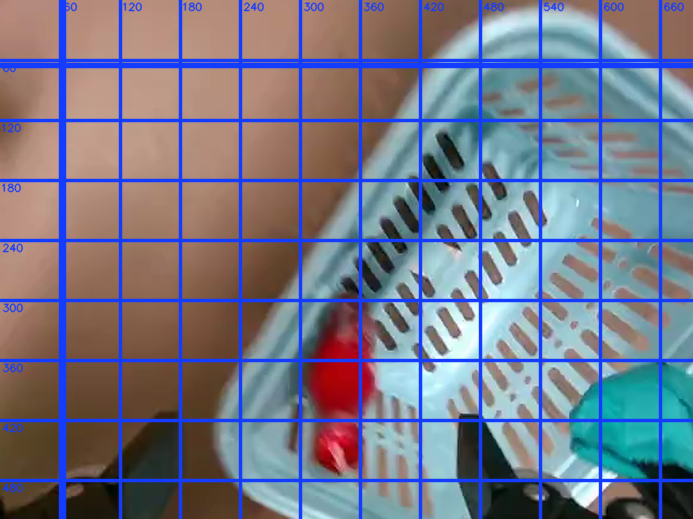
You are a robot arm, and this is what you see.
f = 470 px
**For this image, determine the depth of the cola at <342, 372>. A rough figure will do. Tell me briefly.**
The camera is separated from the cola at <342, 372> by 32cm.

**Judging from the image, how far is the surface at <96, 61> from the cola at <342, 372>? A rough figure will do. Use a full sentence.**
The straight-line distance between the surface at <96, 61> and the cola at <342, 372> is 32cm.

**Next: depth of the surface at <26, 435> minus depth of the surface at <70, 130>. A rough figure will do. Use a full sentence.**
Relative to the surface at <70, 130>, the surface at <26, 435> is further back by 9cm.

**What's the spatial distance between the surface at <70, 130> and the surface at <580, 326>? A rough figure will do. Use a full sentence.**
The straight-line distance between the surface at <70, 130> and the surface at <580, 326> is 44cm.

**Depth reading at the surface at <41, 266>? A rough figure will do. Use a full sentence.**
The camera sees the surface at <41, 266> at a depth of 43cm.

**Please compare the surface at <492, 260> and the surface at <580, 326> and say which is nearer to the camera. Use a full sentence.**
Between the surface at <492, 260> and the surface at <580, 326>, the one that comes first in depth is the surface at <580, 326>.

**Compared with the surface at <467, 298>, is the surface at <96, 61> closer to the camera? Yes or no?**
Yes

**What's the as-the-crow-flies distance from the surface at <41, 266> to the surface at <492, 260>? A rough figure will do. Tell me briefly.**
The surface at <41, 266> and the surface at <492, 260> are 42cm apart.

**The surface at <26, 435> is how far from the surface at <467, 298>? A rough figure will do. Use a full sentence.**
The Euclidean distance from the surface at <467, 298> to the surface at <26, 435> measures 47cm.

